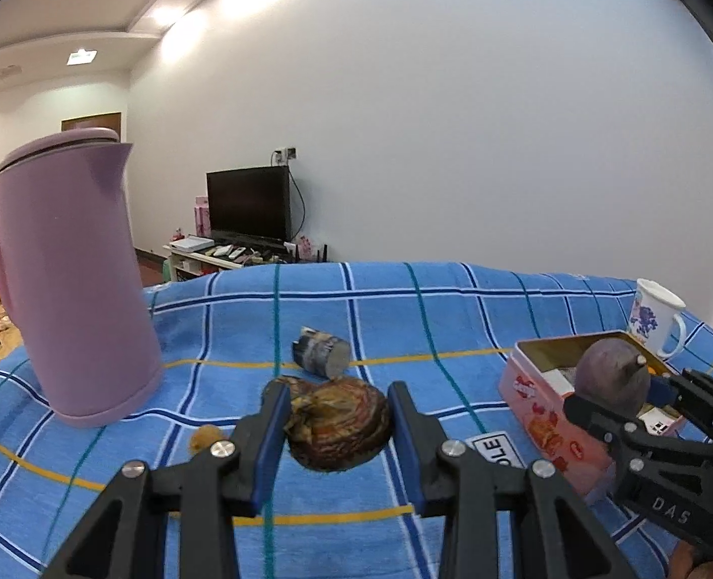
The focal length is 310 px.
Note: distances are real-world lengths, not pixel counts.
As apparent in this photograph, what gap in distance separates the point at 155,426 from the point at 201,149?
8.426 feet

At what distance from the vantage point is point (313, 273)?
1.148ft

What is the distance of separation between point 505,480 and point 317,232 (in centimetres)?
175.4

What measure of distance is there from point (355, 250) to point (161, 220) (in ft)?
7.82

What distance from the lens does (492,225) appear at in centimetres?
126.0

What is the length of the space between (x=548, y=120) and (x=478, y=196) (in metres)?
0.50

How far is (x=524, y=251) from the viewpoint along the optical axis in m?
1.21

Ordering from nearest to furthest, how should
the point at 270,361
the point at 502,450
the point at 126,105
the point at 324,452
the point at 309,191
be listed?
the point at 324,452 < the point at 502,450 < the point at 270,361 < the point at 309,191 < the point at 126,105

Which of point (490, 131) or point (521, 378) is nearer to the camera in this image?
point (521, 378)

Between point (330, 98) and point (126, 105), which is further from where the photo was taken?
point (126, 105)

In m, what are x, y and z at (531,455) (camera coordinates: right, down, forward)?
(0.136, 0.122, 0.180)

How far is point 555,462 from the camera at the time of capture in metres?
0.16

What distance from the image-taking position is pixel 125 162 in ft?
0.57

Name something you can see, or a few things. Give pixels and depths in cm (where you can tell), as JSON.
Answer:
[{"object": "brown layered fruit", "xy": [339, 429], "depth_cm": 9.4}, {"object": "purple kettle", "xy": [69, 291]}]

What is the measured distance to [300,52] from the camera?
4.736ft

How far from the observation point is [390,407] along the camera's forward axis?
0.11 meters

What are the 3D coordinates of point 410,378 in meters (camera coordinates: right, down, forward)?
(0.050, 0.080, 0.270)

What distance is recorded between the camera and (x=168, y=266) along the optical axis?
86.85 inches
